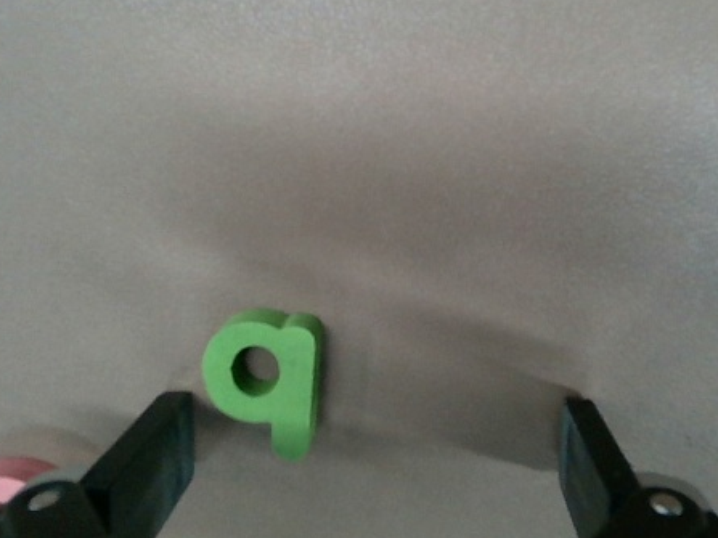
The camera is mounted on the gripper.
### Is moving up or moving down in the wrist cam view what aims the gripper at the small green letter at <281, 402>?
up

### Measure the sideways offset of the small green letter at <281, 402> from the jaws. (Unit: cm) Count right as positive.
-1.9

